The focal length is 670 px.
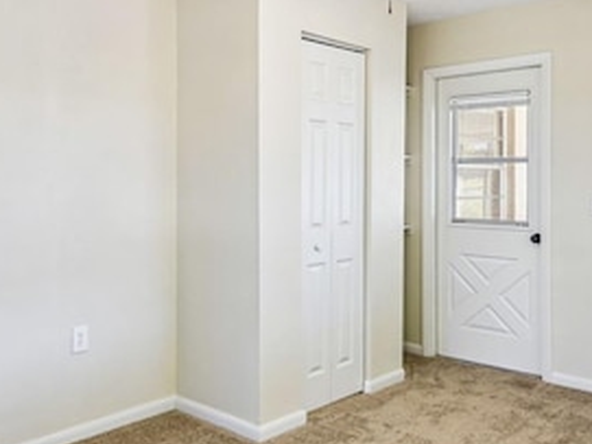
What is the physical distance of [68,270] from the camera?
3.32 m

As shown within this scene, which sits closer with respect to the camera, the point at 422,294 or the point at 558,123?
the point at 558,123

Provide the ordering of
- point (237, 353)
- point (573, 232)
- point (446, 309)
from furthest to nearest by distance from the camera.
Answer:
point (446, 309)
point (573, 232)
point (237, 353)

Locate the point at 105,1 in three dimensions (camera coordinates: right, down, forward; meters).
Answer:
(-0.96, -1.12, 3.38)

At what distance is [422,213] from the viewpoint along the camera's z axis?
4.83 meters

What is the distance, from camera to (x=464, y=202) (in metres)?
4.69

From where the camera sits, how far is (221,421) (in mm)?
3512

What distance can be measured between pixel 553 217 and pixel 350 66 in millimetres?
1596

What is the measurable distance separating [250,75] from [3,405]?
6.30 feet

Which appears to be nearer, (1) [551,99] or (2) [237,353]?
(2) [237,353]

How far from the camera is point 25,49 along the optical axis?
309cm

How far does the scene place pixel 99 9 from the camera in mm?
3361

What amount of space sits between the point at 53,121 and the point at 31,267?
2.30 ft

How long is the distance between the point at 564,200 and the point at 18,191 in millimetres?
3115

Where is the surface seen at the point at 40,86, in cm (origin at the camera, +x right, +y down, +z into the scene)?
(-119, -64, 315)

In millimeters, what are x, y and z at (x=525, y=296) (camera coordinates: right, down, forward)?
(1524, 487, 4378)

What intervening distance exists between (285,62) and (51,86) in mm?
1137

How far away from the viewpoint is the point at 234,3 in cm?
337

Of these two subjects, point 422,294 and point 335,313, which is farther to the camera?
point 422,294

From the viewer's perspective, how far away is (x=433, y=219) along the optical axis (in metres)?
4.79

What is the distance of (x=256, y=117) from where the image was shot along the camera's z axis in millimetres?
3285

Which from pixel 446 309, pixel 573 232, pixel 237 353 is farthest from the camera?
pixel 446 309

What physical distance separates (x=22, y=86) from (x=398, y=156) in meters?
2.22
